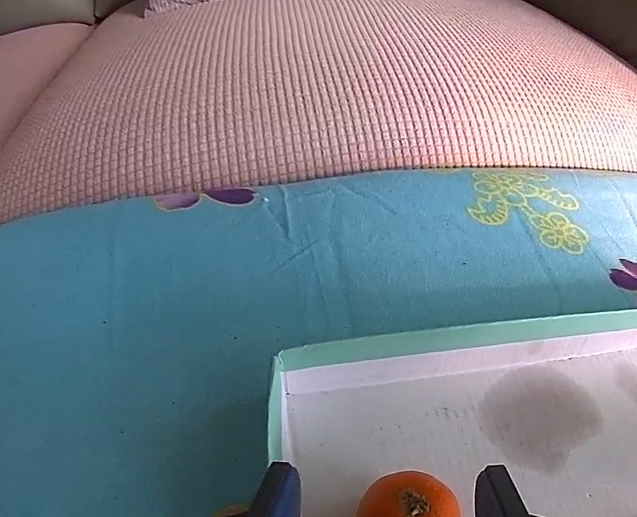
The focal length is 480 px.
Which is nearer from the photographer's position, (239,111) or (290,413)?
(290,413)

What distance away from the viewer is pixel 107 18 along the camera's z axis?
25.05 inches

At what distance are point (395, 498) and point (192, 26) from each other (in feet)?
1.65

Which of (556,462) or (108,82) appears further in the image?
(108,82)

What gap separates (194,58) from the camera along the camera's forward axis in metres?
0.41

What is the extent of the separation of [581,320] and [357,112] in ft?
0.75

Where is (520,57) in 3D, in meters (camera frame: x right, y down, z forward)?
(0.192, -0.211, 0.427)

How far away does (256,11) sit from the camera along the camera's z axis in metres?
0.49

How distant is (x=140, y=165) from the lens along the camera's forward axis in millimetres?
322

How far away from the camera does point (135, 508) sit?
162 millimetres

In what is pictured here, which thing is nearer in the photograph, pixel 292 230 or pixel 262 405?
pixel 262 405

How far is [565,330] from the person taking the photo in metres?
0.19

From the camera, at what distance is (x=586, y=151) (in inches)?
14.24

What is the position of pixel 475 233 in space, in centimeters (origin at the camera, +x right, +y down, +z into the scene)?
(8.8, -1.6, 26.2)

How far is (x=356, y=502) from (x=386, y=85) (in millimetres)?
316

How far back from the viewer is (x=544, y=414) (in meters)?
0.19

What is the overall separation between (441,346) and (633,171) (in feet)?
1.03
